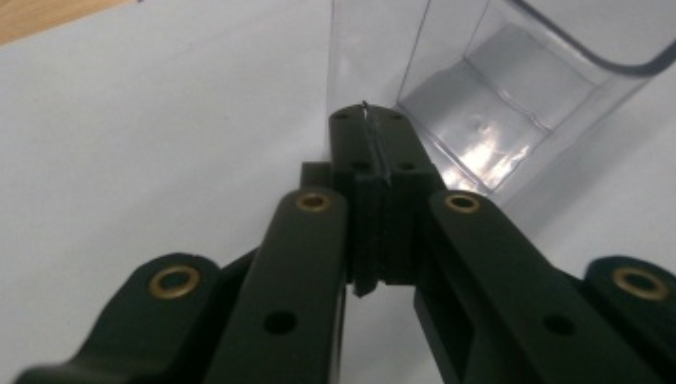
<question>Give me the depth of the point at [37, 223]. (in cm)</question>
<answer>14.3 cm</answer>
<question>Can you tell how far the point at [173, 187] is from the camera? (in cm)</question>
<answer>15.0 cm</answer>
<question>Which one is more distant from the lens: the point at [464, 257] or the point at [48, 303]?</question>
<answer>the point at [48, 303]</answer>
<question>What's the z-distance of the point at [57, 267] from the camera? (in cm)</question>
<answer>13.7 cm</answer>
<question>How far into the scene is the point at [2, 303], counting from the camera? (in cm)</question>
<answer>13.1 cm</answer>
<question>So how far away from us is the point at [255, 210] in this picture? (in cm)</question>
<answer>14.8 cm</answer>
